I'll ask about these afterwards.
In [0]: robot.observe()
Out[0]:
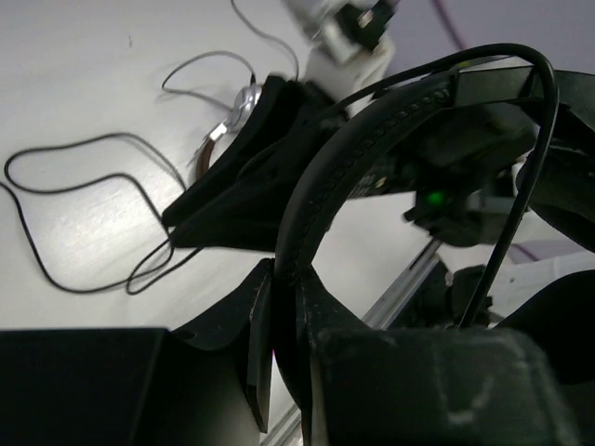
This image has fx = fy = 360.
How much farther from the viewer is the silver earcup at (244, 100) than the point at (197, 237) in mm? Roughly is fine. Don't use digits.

Two hundred fifty-nine millimetres.

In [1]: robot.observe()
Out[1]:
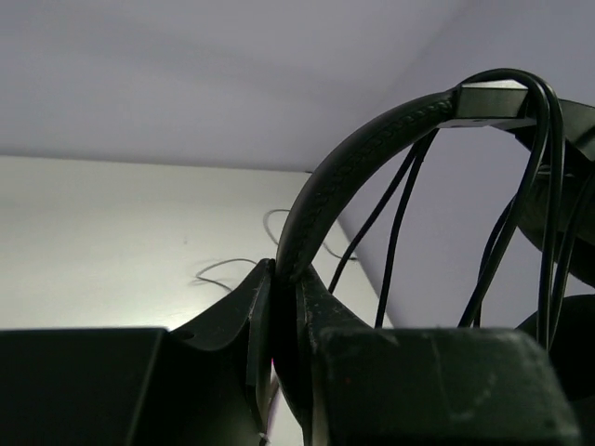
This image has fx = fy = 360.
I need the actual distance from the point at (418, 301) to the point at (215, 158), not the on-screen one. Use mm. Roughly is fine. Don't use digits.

Five hundred eighty-four millimetres.

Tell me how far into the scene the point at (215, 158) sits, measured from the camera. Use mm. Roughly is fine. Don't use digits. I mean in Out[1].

Eight hundred thirty-seven millimetres.

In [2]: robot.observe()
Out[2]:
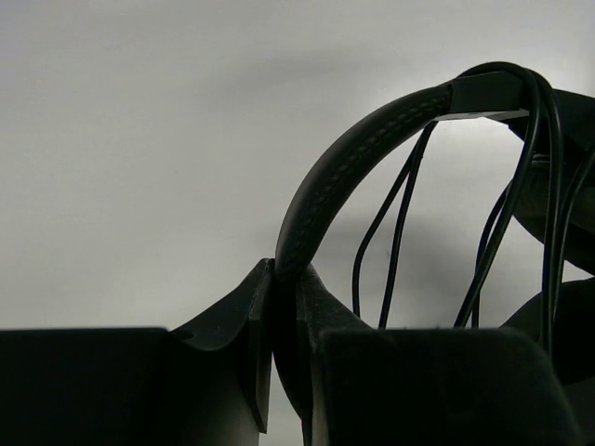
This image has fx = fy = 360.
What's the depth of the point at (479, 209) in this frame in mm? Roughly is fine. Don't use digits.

Two hundred eighty-eight millimetres.

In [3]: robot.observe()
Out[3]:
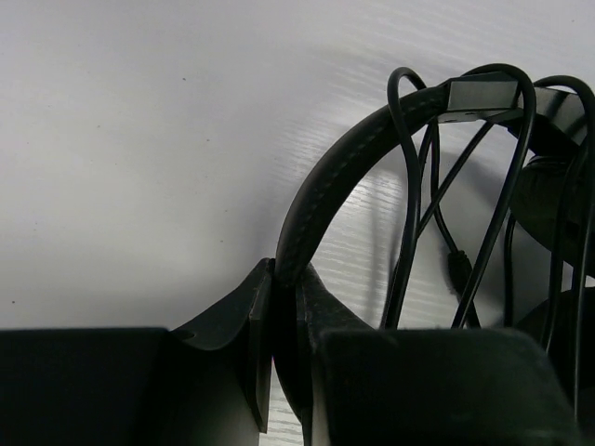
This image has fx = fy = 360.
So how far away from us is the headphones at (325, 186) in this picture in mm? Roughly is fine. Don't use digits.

One hundred eleven millimetres.

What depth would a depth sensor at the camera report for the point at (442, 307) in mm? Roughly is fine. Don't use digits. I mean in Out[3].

One hundred eighty-two millimetres.

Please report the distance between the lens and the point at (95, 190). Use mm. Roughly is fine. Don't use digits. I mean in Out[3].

One hundred sixty-three millimetres.

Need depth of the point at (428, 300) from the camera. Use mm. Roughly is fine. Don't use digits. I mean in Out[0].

Five hundred ninety-seven millimetres.

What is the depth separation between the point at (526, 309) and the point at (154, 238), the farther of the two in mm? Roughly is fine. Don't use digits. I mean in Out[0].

Two hundred sixty-seven millimetres.

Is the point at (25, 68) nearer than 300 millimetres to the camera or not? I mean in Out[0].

No.

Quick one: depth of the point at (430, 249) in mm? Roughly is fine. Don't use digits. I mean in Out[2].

Two hundred ninety-four millimetres.

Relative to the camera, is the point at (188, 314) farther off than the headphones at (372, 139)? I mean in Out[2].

Yes.

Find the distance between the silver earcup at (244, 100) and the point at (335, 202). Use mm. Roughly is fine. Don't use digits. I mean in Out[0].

Four hundred twenty-one millimetres.

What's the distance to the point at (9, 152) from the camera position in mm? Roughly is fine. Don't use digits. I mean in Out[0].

Three hundred seventy-nine millimetres.

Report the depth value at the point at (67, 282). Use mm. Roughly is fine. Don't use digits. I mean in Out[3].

One hundred sixty millimetres.

